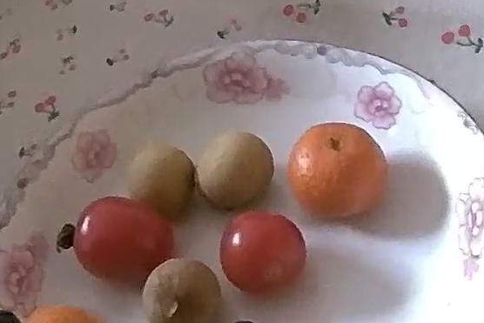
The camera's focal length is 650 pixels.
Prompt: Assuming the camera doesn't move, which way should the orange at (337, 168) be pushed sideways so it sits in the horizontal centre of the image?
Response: left

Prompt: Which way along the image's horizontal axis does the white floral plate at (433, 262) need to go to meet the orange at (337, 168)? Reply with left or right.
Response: left

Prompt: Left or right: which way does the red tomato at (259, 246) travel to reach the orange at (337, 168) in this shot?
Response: right

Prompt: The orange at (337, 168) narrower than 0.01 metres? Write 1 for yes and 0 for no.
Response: 0

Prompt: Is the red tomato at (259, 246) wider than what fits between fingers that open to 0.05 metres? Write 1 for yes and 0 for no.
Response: 0

